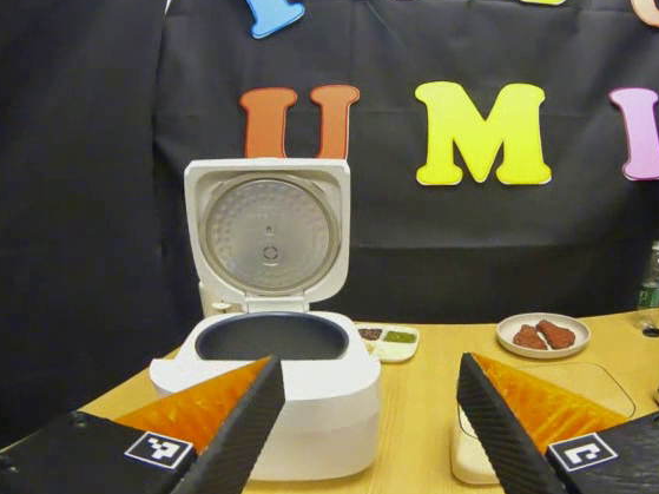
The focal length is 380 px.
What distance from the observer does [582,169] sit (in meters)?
0.748

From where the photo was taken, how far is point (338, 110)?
34.13 inches

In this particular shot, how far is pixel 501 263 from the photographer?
0.844 metres

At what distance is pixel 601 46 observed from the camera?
0.641m

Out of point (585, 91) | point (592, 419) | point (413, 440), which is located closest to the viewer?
point (592, 419)

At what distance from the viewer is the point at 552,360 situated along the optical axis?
0.552m

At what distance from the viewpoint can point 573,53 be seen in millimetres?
680

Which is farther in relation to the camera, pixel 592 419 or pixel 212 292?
pixel 212 292

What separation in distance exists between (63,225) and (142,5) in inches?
26.77

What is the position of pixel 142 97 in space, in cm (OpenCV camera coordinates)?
(-51.7, -42.2, 84.1)

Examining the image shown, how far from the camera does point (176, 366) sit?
1.036ft

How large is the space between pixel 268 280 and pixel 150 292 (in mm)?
564

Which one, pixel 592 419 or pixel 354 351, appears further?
pixel 354 351

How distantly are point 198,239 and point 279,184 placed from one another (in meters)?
0.148

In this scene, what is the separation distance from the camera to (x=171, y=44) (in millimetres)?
859

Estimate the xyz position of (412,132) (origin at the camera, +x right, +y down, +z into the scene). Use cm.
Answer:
(19.3, -30.7, 84.0)

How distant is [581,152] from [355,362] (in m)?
0.805

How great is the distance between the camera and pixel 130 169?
33.69 inches

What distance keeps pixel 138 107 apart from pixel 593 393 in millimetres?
1178

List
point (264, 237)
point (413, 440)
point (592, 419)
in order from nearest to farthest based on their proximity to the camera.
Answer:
point (592, 419)
point (413, 440)
point (264, 237)

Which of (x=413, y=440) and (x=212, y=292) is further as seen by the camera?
(x=212, y=292)

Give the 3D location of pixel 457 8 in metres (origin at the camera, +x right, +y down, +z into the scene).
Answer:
(0.308, -0.679, 0.731)

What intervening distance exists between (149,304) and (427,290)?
29.03 inches
